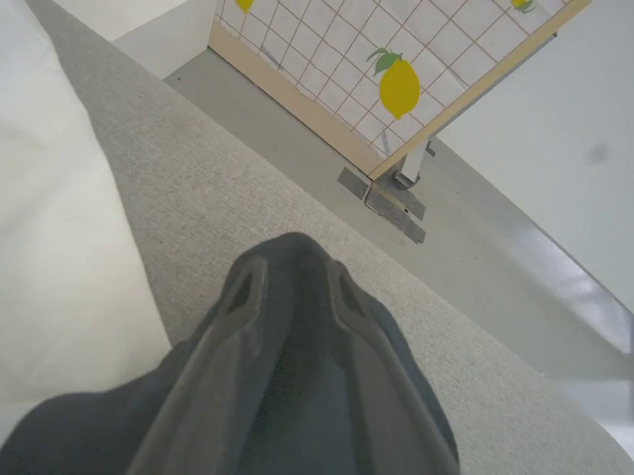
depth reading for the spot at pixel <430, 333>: 26 cm
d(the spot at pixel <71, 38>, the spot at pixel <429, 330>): 34 cm
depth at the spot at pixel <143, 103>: 21 cm
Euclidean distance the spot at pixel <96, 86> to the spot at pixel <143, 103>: 3 cm
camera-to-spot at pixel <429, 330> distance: 26 cm
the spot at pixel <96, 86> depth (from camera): 20 cm
